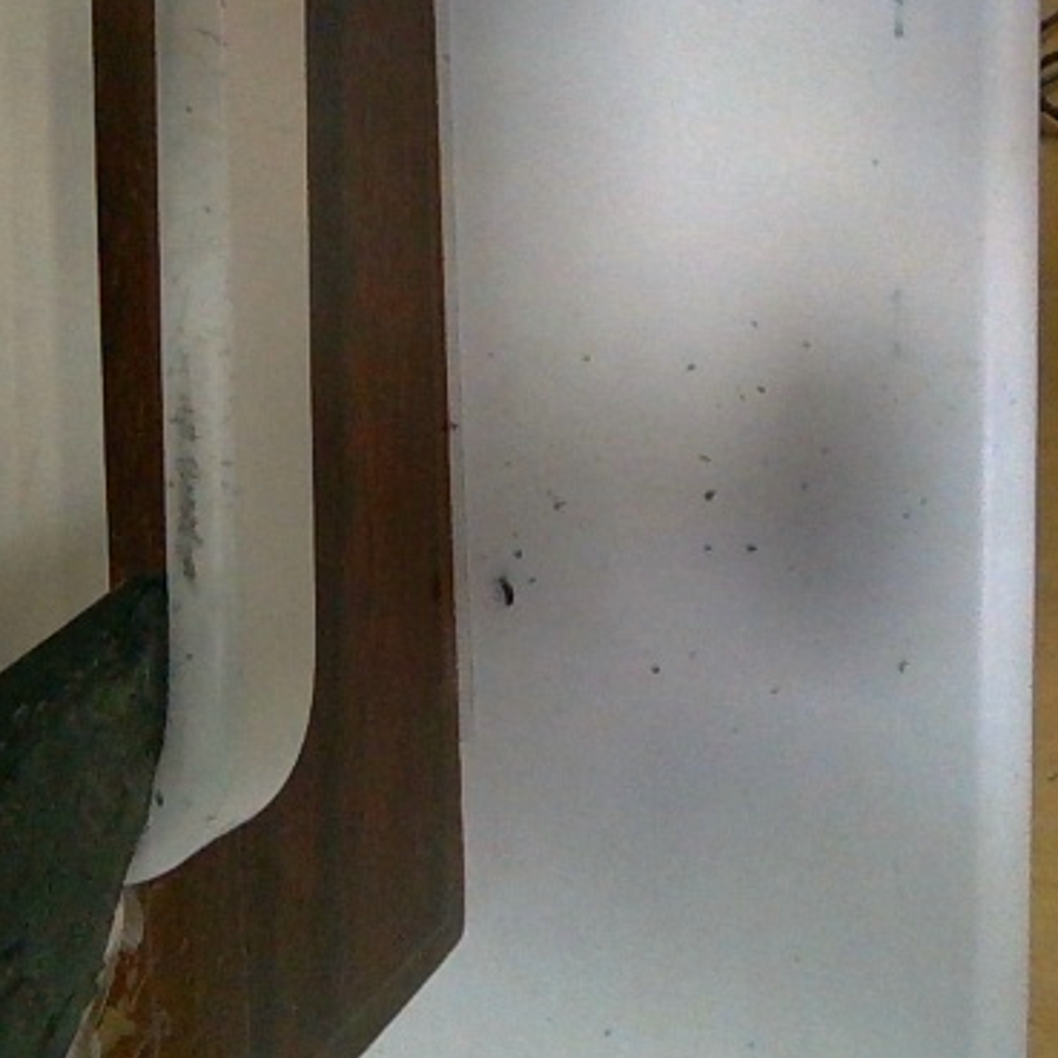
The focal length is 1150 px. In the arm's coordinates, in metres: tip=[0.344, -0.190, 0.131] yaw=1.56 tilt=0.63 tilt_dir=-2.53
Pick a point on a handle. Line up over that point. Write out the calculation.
Handle: at (222, 282)
Going straight down, the gripper lands at: (858, 500)
Error right in the image ≈ -0.031 m
Error up in the image ≈ 0.029 m
Image right, in the arm's axes = (cos(yaw), sin(yaw)) = (cos(1.56), sin(1.56)) = (0.011, 1.000)
Image up, in the arm's axes = (-sin(yaw), cos(yaw)) = (-1.000, 0.011)
Move = error right × image right + error up × image up = -0.031 × (0.011, 1.000) + 0.029 × (-1.000, 0.011) = (-0.029, -0.031) m
Target = tip + move = (0.344, -0.190) + (-0.029, -0.031) = (0.315, -0.221) m
Distance to move = √((-0.029)² + (-0.031)²) = 0.042 m
Lined up before the move (within 0.02 m)? 0.042 ≥ 0.02, so no
